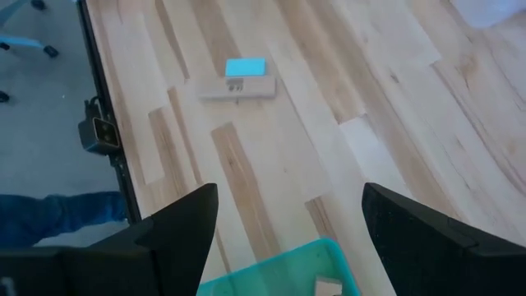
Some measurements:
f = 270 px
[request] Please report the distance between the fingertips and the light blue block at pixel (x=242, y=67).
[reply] around 34.1 cm
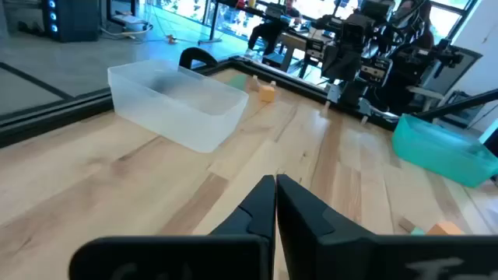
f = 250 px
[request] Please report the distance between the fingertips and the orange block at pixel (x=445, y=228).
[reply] around 29.8 cm
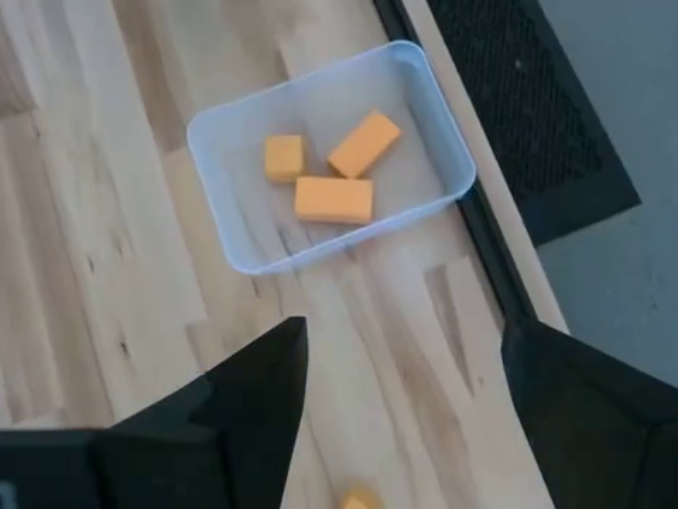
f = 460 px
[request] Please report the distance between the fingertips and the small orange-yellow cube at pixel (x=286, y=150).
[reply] around 28.6 cm
